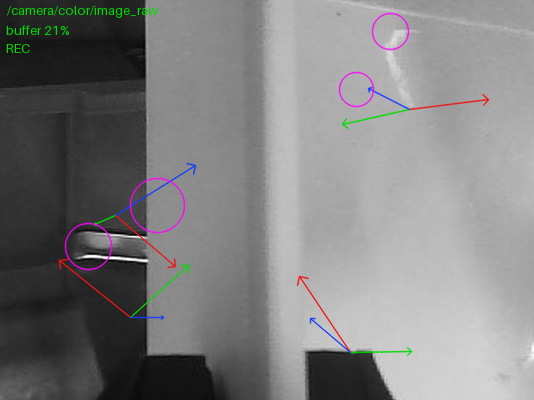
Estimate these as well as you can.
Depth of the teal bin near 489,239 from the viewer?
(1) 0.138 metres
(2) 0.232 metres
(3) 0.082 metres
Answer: 2
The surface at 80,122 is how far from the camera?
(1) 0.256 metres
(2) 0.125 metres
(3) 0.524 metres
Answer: 3
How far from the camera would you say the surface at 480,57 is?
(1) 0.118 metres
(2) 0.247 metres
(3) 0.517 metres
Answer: 2
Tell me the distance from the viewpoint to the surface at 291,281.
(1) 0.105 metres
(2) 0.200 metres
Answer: 1
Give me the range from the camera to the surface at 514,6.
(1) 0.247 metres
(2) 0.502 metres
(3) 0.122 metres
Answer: 1
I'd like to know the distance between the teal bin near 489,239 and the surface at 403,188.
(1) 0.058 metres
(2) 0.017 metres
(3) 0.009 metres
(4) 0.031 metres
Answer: 4
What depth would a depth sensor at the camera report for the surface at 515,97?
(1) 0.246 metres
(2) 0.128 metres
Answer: 1
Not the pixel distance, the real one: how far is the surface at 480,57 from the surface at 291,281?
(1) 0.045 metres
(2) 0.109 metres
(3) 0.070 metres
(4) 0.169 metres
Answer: 4
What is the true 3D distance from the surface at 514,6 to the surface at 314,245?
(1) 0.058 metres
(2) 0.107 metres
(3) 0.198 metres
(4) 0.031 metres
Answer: 2
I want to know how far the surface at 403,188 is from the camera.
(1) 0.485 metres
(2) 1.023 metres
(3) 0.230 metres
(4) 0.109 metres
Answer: 3
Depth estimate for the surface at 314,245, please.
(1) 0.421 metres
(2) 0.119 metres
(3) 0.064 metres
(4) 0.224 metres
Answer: 4
